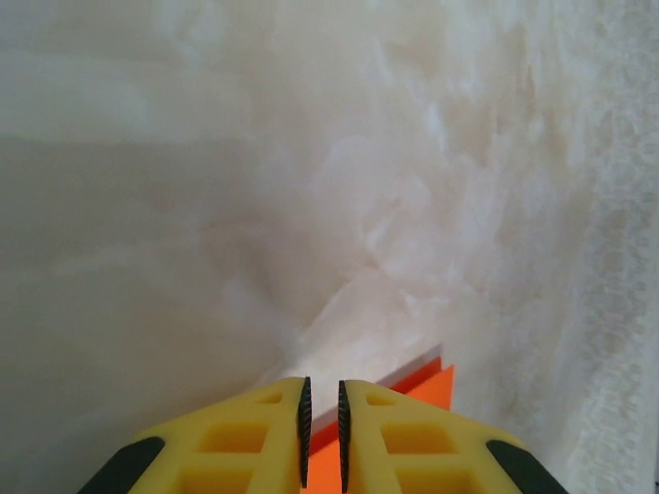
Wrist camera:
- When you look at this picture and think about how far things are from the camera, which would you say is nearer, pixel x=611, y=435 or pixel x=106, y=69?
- Pixel x=106, y=69
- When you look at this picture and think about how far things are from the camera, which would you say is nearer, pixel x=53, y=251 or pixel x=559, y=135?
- Pixel x=53, y=251
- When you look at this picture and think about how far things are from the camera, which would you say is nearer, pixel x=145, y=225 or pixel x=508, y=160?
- Pixel x=145, y=225
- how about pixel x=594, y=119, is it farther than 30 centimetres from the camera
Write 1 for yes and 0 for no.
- 0
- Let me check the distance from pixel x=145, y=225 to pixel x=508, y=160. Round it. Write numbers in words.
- Fifteen centimetres
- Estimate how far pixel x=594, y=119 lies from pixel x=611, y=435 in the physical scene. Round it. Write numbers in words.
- Twenty-six centimetres
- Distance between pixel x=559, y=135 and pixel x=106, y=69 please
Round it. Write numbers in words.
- Twenty-one centimetres
